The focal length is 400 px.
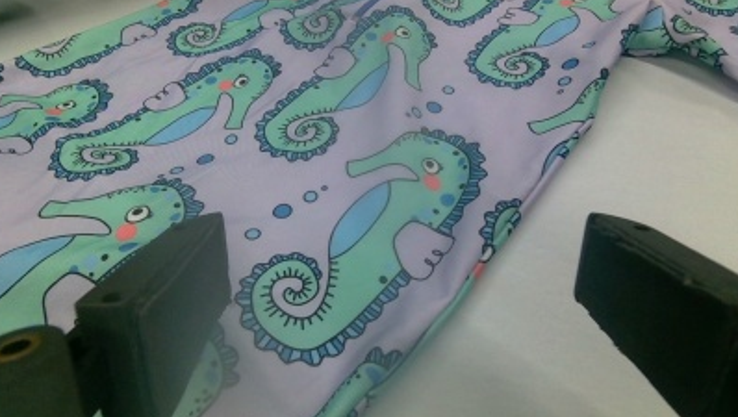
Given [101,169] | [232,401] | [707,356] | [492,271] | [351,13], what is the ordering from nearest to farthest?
[707,356], [232,401], [492,271], [101,169], [351,13]

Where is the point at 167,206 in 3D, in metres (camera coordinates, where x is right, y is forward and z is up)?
(-0.083, 0.165, 0.001)

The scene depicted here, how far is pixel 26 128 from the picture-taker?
202 millimetres

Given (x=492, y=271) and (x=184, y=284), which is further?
(x=492, y=271)

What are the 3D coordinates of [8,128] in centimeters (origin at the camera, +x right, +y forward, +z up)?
(-18.5, 20.3, 4.1)

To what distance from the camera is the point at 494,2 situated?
0.26 meters

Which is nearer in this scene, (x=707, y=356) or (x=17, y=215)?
(x=707, y=356)

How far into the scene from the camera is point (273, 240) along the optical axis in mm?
158

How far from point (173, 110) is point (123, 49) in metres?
0.08

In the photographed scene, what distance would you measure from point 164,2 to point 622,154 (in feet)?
0.97

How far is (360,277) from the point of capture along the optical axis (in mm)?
148

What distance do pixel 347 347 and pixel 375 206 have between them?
58mm

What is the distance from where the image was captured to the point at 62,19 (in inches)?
11.12

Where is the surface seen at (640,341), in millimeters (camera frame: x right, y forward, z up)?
(53, 78, -26)

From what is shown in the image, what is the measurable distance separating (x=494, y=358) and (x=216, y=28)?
9.78 inches

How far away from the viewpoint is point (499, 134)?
185mm

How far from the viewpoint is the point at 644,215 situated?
6.26 inches

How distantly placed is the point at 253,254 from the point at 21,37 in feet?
0.86

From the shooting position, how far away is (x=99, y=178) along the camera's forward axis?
0.579 feet

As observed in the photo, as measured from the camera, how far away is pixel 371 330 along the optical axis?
0.14 meters

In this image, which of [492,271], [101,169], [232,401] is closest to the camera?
[232,401]

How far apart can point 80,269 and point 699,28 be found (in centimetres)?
30.2
